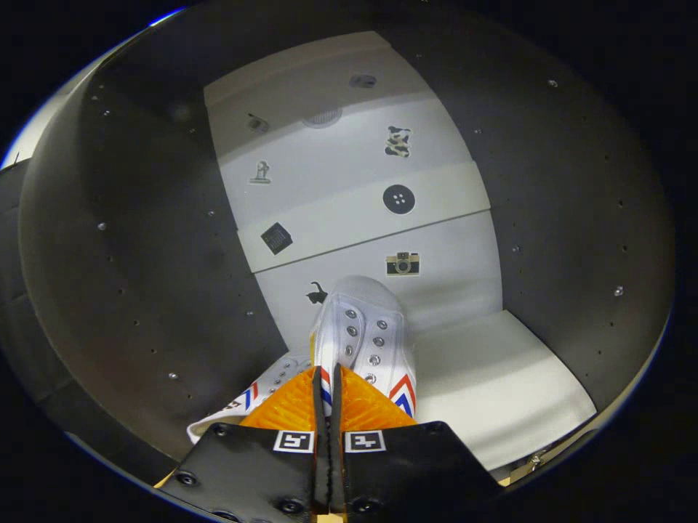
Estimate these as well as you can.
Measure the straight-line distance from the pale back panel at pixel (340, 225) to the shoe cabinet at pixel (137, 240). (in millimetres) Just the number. 261
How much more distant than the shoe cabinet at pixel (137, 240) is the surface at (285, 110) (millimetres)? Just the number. 111
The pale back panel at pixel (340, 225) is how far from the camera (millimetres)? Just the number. 325
